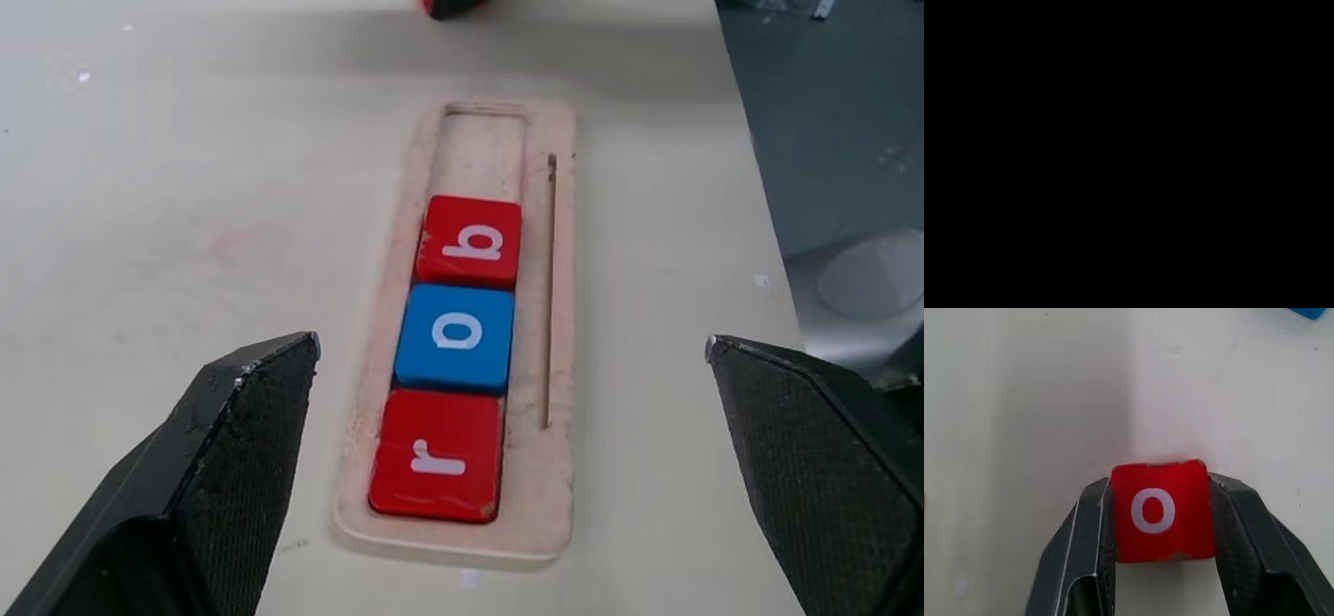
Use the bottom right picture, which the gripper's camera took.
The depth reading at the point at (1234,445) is 0.11 metres.
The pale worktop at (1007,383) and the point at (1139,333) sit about 0.06 metres from each other.
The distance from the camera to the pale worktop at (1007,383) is 0.12 metres.
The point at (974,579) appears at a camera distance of 0.10 metres.
